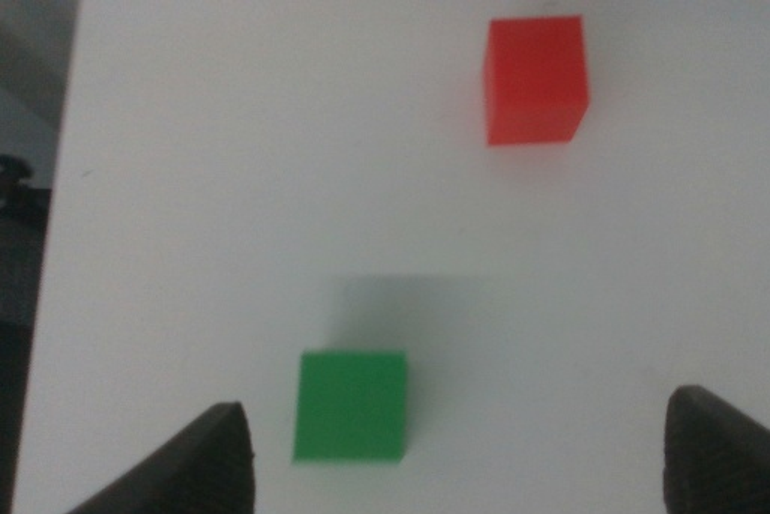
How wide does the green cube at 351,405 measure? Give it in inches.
Approximately 2 inches.

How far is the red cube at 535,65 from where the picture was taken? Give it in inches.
Approximately 14 inches.

